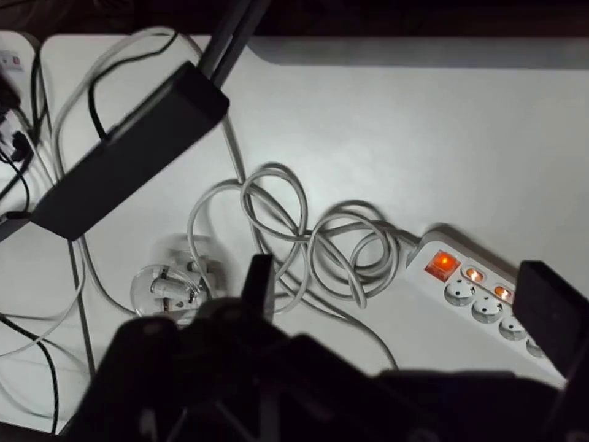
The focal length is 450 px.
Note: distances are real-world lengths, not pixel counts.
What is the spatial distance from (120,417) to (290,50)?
21.64 inches

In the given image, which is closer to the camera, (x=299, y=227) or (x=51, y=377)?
(x=299, y=227)

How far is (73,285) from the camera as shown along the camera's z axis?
0.792 metres

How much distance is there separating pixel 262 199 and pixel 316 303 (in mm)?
179

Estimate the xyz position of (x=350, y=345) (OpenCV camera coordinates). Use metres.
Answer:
(0.087, 0.195, 0.697)

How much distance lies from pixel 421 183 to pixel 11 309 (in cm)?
76.6

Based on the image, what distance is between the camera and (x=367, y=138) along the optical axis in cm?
58.1

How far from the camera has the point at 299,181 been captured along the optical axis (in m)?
0.626

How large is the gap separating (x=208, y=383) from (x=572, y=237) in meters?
0.580

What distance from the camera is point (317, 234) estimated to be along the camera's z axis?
63.3 cm

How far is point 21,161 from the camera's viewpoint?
0.716m

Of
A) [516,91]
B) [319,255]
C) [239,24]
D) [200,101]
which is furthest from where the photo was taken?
[319,255]

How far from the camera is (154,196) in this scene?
692 millimetres

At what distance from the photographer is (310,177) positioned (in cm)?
62.0

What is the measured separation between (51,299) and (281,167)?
503mm

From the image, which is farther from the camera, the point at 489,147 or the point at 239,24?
the point at 489,147

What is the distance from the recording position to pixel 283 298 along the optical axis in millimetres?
693

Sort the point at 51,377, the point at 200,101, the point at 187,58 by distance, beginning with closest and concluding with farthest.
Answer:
1. the point at 200,101
2. the point at 187,58
3. the point at 51,377

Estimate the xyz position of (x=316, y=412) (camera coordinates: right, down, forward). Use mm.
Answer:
(4, 35, 82)

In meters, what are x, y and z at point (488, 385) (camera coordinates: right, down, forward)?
(0.040, 0.034, 0.092)

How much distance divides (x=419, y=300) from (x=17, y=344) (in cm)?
75.4

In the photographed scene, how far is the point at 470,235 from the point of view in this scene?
589 millimetres

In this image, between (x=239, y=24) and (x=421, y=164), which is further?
(x=421, y=164)
